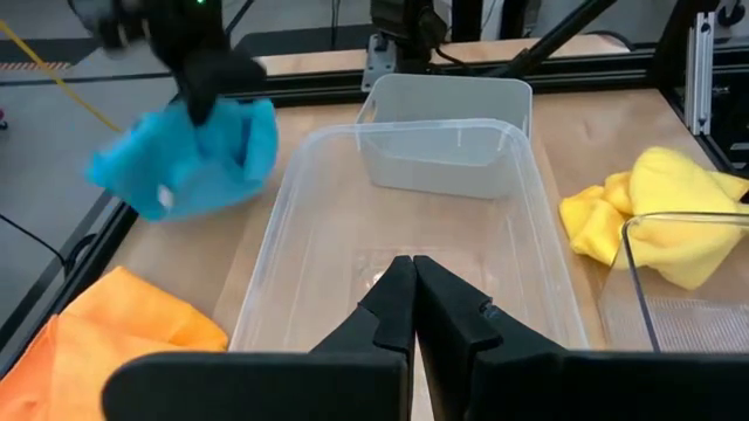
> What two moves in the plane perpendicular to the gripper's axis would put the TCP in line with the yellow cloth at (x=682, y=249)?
9.9 inches right, 3.3 inches down
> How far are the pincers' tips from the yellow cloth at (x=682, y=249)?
~13.0 inches
